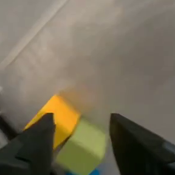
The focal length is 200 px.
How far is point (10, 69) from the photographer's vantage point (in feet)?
0.564

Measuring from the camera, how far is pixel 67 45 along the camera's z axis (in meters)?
0.155

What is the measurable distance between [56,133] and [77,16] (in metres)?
0.087

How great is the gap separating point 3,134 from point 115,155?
123 millimetres

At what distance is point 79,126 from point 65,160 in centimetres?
2.9

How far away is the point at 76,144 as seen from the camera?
14.6cm

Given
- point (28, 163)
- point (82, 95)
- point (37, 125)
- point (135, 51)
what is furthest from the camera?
point (82, 95)

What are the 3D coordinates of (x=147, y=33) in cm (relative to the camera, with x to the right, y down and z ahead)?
(4.0, -3.7, 14.2)

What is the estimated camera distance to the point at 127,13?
13.9cm

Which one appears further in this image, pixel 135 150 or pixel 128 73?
pixel 128 73

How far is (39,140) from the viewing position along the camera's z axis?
0.072 m

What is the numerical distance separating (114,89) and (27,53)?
0.257 feet

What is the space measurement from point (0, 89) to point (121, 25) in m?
0.122

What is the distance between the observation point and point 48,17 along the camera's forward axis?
0.490ft

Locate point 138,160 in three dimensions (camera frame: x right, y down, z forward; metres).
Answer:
(0.018, 0.026, 0.074)

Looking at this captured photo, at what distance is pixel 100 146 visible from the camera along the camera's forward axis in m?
0.159

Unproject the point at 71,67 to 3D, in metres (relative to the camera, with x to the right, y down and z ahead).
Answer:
(-0.014, -0.016, 0.161)

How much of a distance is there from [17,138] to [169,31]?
0.389ft

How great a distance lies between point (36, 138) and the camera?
7.3cm

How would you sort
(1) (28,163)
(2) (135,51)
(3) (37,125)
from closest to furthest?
(1) (28,163), (3) (37,125), (2) (135,51)

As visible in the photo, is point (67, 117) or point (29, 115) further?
point (29, 115)

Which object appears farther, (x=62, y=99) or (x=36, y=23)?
(x=62, y=99)

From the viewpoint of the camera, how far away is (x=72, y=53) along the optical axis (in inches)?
6.15
